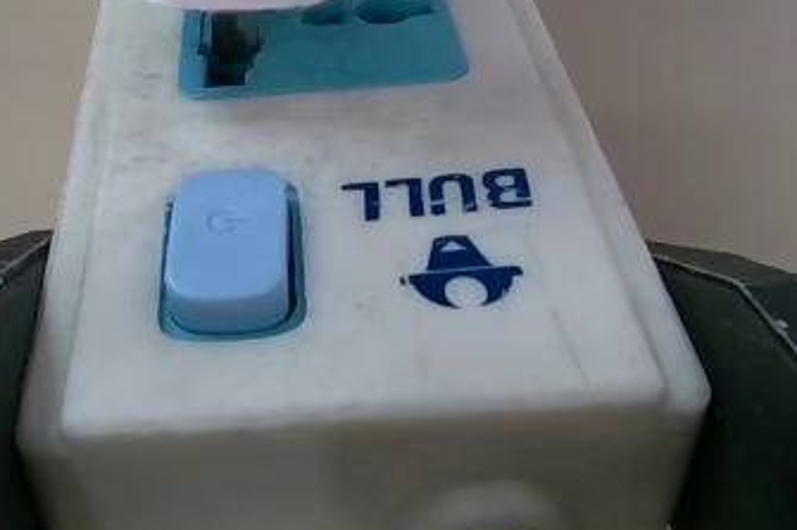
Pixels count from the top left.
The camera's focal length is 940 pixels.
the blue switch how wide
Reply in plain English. Close to 1 centimetre.
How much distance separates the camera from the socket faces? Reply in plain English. About 11 centimetres.
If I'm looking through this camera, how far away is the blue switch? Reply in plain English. Looks like 8 centimetres.
